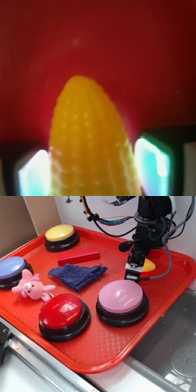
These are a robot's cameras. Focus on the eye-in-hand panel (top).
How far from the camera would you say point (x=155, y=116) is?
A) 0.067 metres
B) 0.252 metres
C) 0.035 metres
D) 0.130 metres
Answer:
A
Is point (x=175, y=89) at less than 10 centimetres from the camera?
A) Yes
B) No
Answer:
A
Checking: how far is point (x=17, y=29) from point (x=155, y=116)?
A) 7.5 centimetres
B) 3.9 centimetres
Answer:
A
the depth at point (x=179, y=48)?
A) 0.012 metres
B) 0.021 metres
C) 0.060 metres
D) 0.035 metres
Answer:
C
